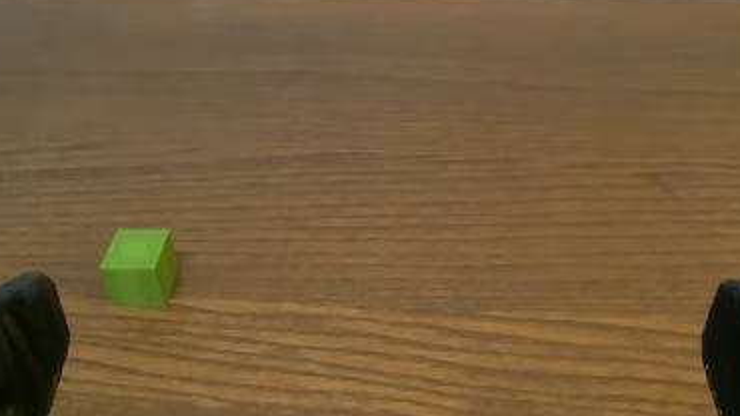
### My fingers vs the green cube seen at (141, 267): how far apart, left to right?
4.6 inches left

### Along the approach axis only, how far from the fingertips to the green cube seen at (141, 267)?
~6.4 inches

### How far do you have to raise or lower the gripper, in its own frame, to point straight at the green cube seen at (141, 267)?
5.3 inches down

